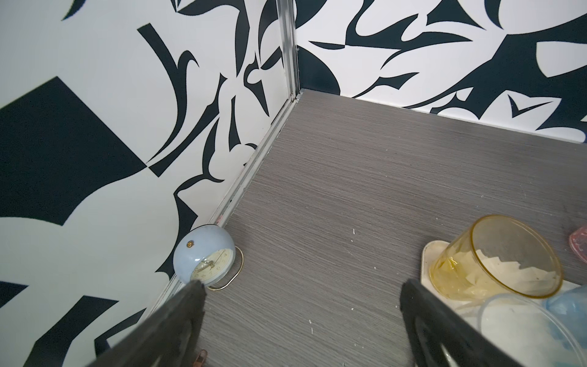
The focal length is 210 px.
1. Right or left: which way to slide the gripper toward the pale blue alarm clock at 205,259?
Left.
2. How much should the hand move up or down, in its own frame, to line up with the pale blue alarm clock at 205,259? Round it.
The gripper's vertical error to the pale blue alarm clock at 205,259, expressed in its own frame, is 14 centimetres down.
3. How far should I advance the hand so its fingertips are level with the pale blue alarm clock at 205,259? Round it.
The pale blue alarm clock at 205,259 is 15 centimetres ahead.
